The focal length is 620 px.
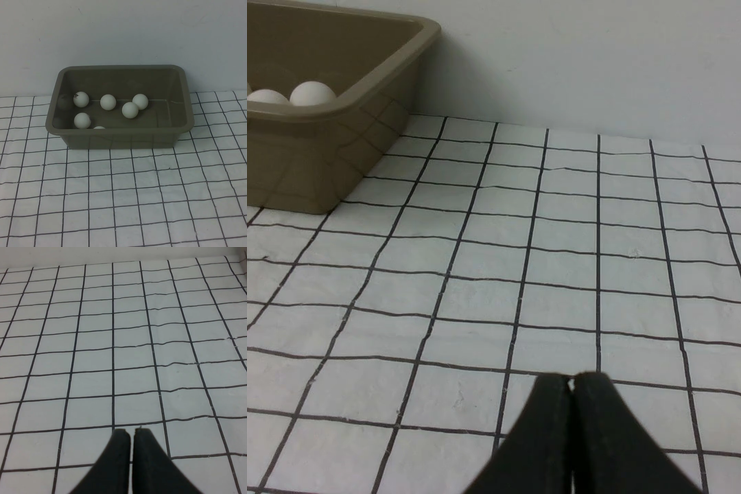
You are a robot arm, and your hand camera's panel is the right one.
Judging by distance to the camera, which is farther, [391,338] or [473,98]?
[473,98]

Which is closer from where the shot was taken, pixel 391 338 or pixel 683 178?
pixel 391 338

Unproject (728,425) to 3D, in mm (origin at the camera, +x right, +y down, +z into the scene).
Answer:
(116, 88, 298)

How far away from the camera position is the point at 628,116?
564 millimetres

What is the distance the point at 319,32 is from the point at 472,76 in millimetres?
136

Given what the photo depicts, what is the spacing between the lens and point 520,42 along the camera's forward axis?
21.68 inches

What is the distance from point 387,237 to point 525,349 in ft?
0.47

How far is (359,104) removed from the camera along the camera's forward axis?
39.4 cm

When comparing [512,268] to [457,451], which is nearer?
[457,451]

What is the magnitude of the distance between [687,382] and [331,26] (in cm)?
42.9

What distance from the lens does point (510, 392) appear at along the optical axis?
316mm

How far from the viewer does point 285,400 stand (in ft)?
1.02

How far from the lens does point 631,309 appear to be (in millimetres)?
370

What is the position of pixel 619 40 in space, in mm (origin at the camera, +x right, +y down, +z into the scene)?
(108, -177, 529)

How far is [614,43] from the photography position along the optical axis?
533 mm

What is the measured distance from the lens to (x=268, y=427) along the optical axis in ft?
0.98

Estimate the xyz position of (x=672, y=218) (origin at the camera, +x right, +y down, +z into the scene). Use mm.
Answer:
(134, -22, 458)

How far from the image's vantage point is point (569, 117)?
57.8 cm

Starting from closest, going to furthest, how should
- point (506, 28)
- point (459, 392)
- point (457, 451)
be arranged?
point (457, 451) → point (459, 392) → point (506, 28)

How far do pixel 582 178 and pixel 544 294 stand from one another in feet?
0.52

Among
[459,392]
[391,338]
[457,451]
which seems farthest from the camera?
[391,338]

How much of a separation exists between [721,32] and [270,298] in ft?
1.32

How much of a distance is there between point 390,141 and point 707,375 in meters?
0.33
